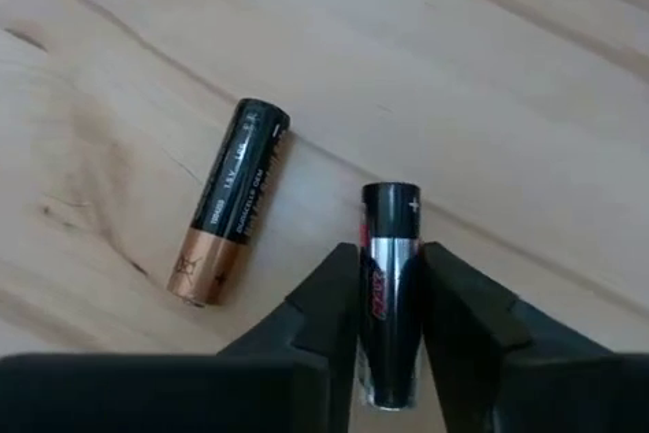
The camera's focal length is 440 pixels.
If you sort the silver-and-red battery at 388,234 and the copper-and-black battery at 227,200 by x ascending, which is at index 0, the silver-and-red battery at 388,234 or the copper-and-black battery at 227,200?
The copper-and-black battery
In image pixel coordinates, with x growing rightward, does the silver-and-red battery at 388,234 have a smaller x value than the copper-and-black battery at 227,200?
No
